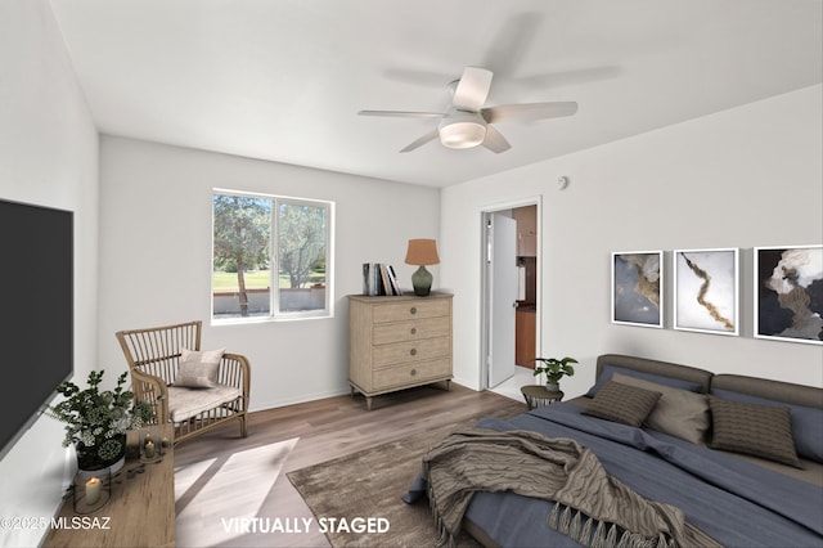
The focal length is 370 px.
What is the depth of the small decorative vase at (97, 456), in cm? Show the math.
Opposite edges: (77, 462), (125, 451)
True size ≈ 20.7 cm
Size in the image = sqrt((125 - 77)^2 + (462 - 451)^2) = 49 px
Distance = focal length * true size / size in the image = 370 * 20.7 / 49 = 156.3 cm
